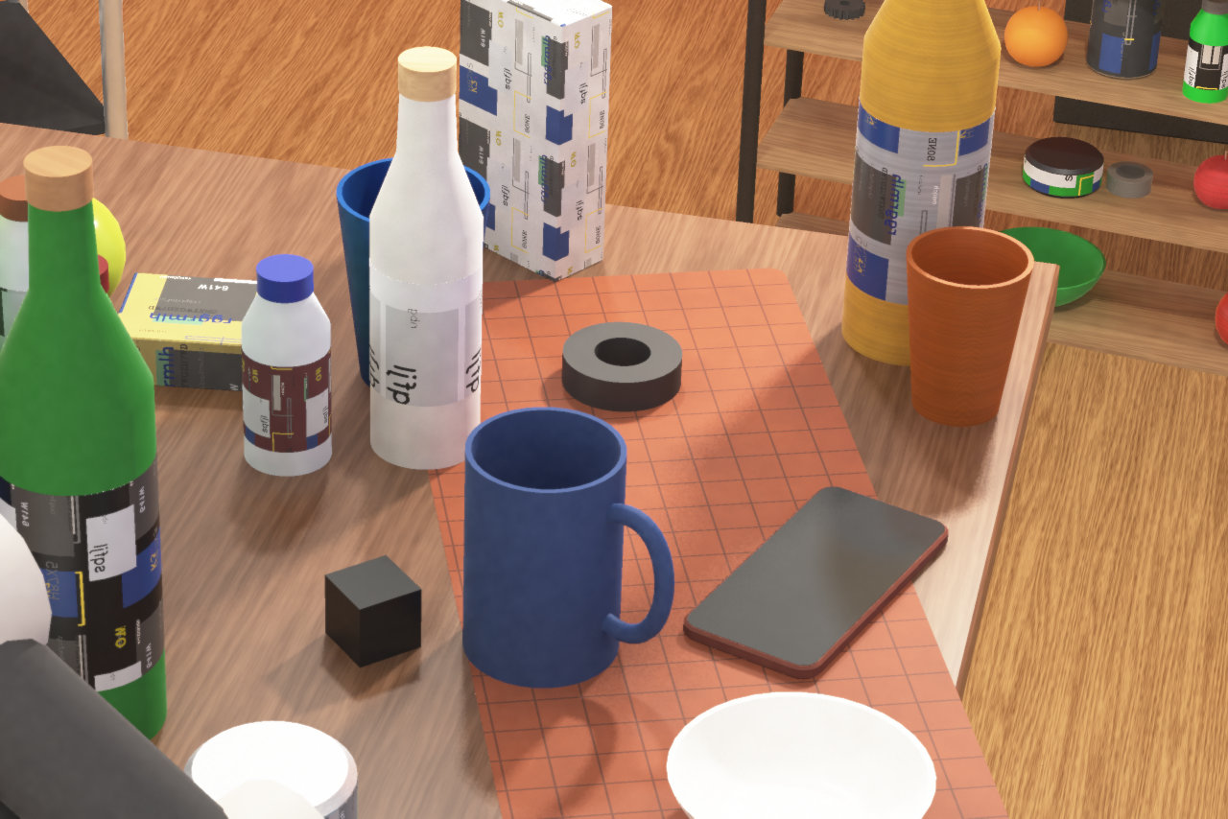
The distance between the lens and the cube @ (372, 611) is 1.73 m.
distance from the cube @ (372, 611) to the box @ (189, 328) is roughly 0.30 m
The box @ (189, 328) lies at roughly 1.96 m from the camera.
